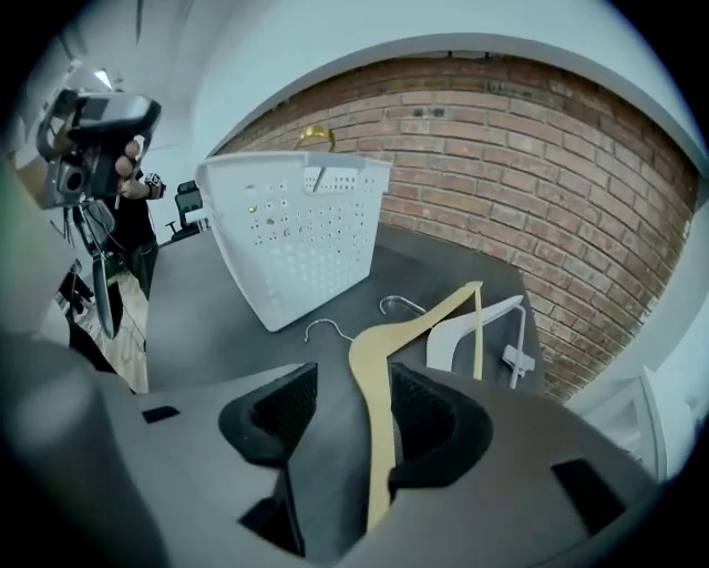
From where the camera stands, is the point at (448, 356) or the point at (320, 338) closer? point at (448, 356)
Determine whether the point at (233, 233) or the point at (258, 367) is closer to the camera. point at (233, 233)
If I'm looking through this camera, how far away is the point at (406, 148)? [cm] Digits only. 50.1
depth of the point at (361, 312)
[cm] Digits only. 26.8
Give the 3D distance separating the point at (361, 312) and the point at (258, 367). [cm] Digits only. 16.9
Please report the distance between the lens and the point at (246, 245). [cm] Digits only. 14.0
